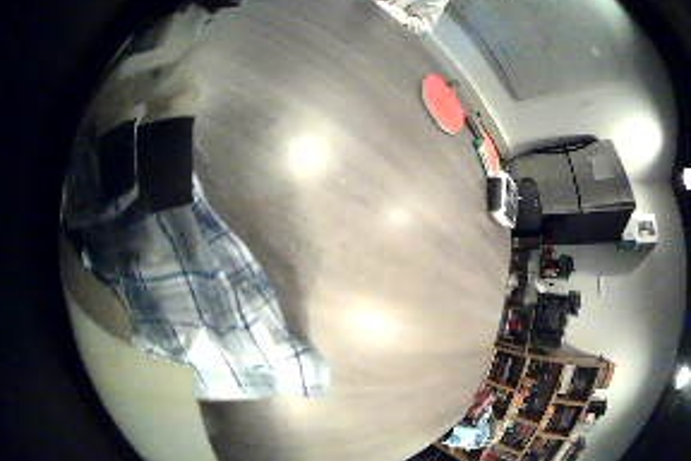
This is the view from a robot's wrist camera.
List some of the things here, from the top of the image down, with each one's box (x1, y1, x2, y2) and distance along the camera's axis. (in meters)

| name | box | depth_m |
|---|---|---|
| red round disc | [422, 74, 468, 134] | 0.360 |
| wooden shelf | [494, 341, 525, 358] | 1.481 |

